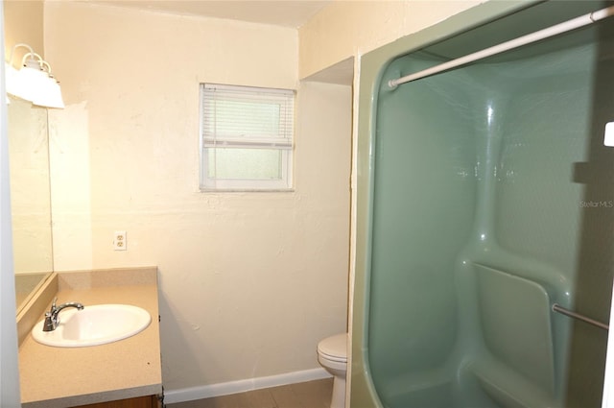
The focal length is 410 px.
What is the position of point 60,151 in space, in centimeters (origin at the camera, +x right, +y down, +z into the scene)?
(-130, -28, 215)

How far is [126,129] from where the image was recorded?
2256 millimetres

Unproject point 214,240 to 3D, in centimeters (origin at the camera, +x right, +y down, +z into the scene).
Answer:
(-56, 22, 247)

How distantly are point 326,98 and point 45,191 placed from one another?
1.66m

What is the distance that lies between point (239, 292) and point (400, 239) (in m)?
1.15

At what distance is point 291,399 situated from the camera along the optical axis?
2.55m

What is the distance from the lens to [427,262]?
200cm

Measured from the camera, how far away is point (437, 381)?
2066mm

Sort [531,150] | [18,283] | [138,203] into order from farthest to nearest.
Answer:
[138,203] > [531,150] > [18,283]

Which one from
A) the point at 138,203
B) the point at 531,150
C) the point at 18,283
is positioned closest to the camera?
the point at 18,283

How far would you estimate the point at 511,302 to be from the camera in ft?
6.36

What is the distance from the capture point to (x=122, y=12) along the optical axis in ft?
7.18

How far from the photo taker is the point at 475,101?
2.08 m

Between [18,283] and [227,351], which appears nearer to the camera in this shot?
[18,283]

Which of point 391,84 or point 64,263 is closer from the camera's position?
point 391,84

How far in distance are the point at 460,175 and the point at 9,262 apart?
193 cm

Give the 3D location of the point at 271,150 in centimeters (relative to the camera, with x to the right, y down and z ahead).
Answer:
(-23, -34, 257)

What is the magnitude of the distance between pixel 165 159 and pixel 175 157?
5cm

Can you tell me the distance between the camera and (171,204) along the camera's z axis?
7.79ft

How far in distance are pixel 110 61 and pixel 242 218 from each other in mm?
1123

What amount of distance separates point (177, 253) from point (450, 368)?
164 centimetres

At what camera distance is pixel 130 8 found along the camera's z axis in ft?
7.21

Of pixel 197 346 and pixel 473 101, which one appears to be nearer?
pixel 473 101
